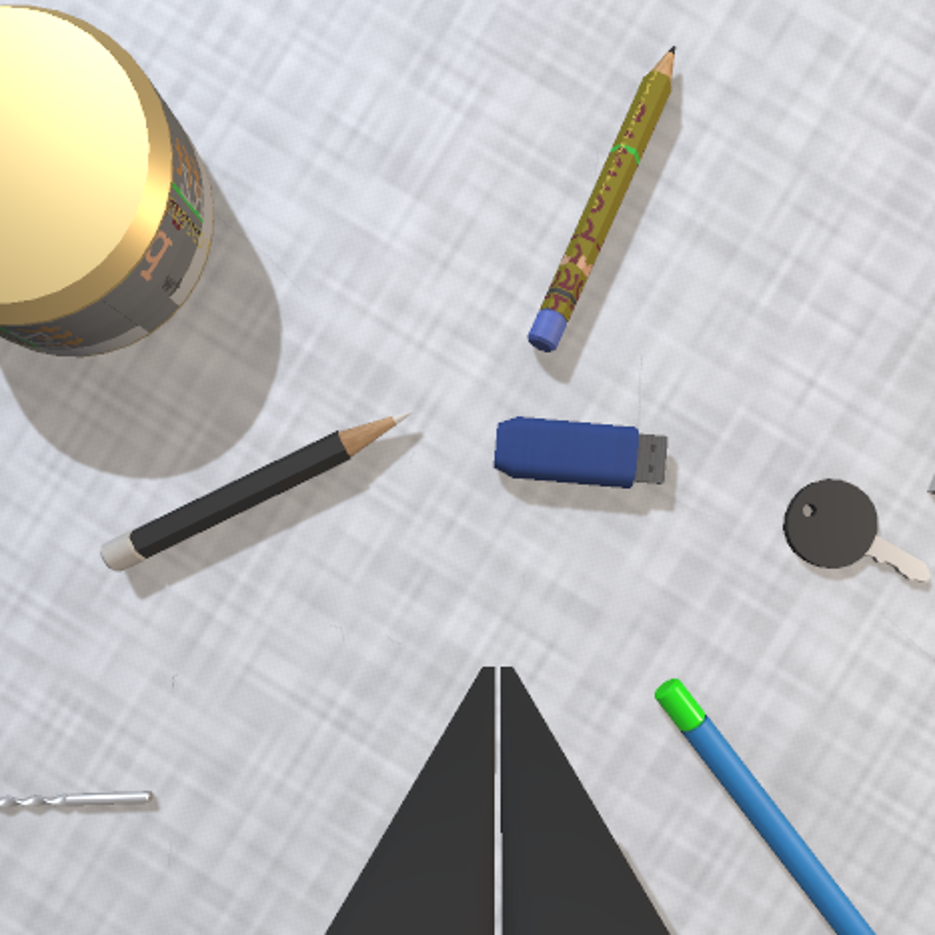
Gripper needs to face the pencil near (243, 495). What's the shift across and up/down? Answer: Left by 0.075 meters, then up by 0.031 meters.
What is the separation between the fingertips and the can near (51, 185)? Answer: About 0.169 meters.
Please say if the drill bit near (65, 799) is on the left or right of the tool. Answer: Left.
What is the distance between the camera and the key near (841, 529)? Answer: About 0.197 meters.
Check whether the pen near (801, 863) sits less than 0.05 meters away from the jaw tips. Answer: Nope.
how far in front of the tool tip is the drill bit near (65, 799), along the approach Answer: About 0.024 meters.
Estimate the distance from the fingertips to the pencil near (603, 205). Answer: About 0.141 meters.
